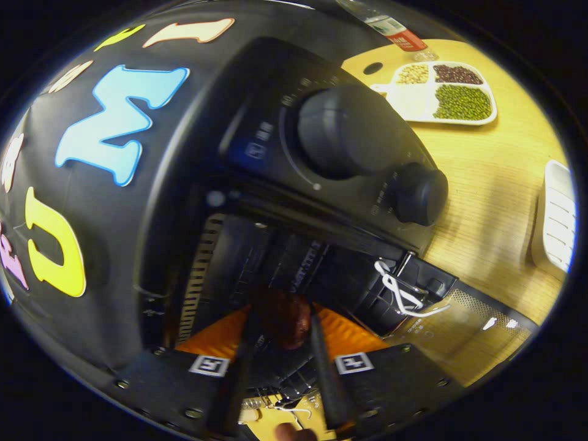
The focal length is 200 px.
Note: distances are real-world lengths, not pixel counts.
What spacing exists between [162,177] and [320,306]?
0.410 ft

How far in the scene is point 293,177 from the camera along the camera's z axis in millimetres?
62

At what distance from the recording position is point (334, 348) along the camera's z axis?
7.5 centimetres

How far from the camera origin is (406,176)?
0.290 ft

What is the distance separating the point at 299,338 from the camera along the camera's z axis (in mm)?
98

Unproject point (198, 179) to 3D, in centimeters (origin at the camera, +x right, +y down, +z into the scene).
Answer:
(-2.7, -1.4, 5.1)

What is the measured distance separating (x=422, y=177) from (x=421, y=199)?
13 millimetres

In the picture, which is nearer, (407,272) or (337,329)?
(337,329)

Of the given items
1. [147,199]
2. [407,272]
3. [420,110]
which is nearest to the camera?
[147,199]

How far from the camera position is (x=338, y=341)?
0.264 ft

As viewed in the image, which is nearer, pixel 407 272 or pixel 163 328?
pixel 163 328

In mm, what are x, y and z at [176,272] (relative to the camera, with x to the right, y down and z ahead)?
(-42, 21, 59)

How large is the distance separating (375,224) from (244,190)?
0.219ft

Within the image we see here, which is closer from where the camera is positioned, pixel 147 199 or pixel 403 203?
pixel 147 199

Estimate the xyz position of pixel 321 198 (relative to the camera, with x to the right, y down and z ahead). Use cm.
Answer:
(1.0, -0.9, 7.1)

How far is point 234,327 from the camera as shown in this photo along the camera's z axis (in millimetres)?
93

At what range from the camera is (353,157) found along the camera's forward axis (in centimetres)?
5.5

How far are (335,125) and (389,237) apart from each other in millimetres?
81

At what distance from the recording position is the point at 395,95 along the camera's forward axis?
0.578 feet

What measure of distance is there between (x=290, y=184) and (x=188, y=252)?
0.143ft

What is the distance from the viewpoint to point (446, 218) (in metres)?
0.14

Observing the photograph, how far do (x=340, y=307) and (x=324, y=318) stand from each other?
0.04m

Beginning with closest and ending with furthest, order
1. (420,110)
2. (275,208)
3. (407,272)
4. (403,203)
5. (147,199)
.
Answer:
(147,199) < (275,208) < (403,203) < (407,272) < (420,110)
